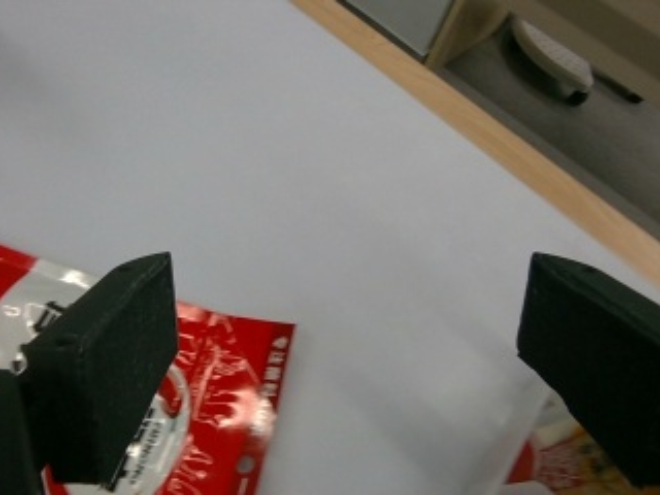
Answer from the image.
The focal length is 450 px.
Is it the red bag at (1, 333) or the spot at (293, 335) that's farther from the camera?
spot at (293, 335)
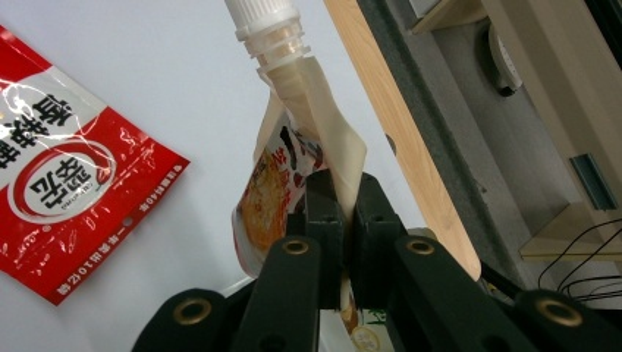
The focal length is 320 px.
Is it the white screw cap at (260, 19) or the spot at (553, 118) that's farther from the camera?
spot at (553, 118)
